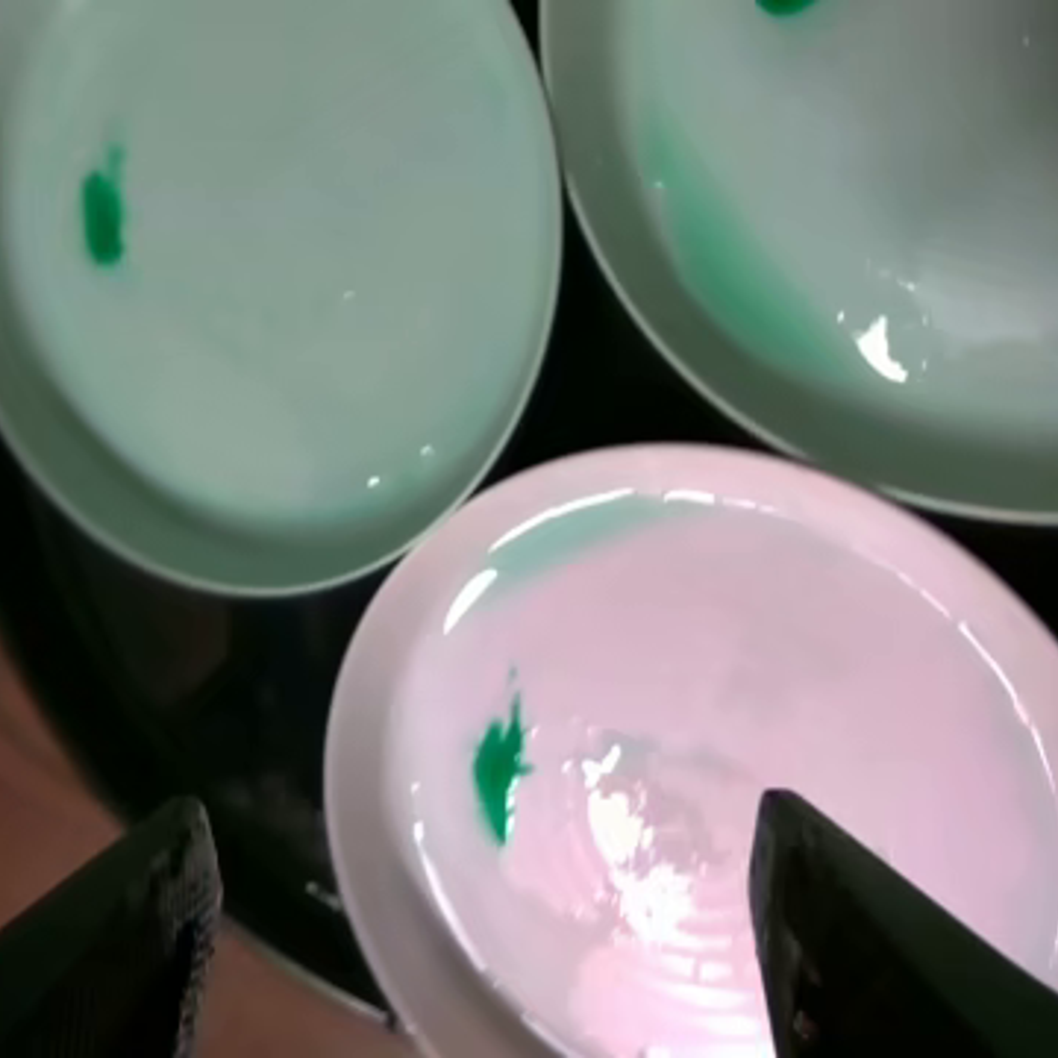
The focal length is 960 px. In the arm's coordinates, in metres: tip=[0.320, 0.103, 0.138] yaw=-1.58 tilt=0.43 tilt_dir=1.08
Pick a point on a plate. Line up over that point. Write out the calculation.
Plate: pixel (680, 633)
Spot straight below the gripper: (692, 555)
Error right in the image ~ -0.003 m
Error up in the image ~ -0.020 m
Image right, in the arm's axes = (cos(yaw), sin(yaw)) = (cos(-1.58), sin(-1.58)) = (-0.009, -1.000)
Image up, in the arm's axes = (-sin(yaw), cos(yaw)) = (1.000, -0.009)
Move = error right * image right + error up * image up = -0.003 * (-0.009, -1.000) + (-0.020) * (1.000, -0.009) = (-0.020, 0.003) m
New position = tip + move = (0.320, 0.103) + (-0.020, 0.003) = (0.300, 0.106) m
Length of the move = sqrt((-0.020)**2 + 0.003**2) = 0.02022 m
Lined up before moving (within 0.02 m)? 0.02022 >= 0.02, so no
